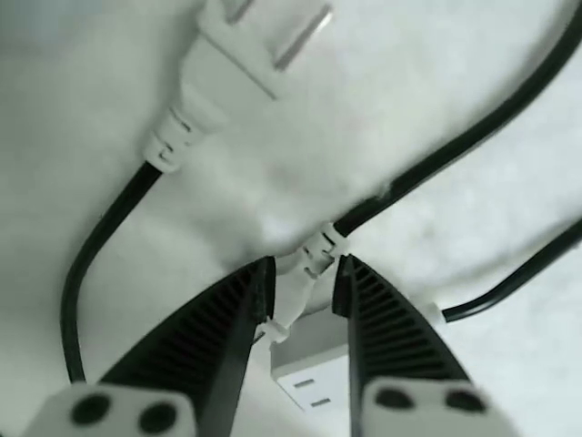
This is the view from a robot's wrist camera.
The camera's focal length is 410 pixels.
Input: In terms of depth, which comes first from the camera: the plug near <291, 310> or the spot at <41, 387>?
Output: the plug near <291, 310>
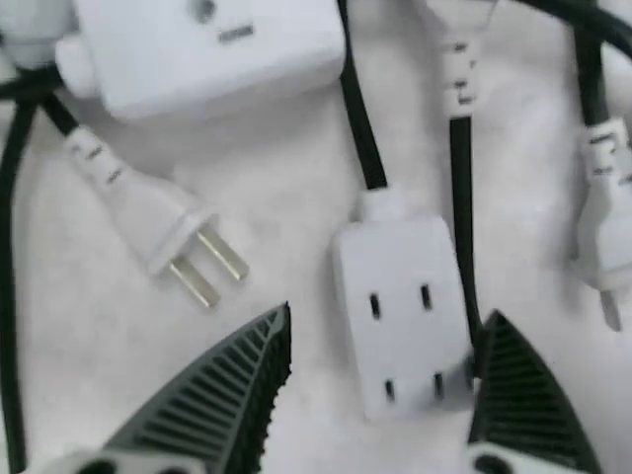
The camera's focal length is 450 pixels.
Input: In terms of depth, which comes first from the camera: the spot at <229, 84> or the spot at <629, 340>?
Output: the spot at <229, 84>
